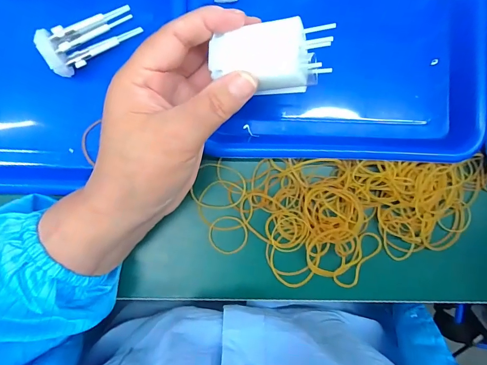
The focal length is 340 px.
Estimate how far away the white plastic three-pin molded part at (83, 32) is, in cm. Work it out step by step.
Edge pixels: (43, 59), (129, 6)
True span ≈ 7.9 cm
Span in pixels = √((129 - 43)² + (59 - 6)²) = 101 px
Distance = focal length × true span / span in pixels = 340 × 7.9 / 101 = 26.6 cm
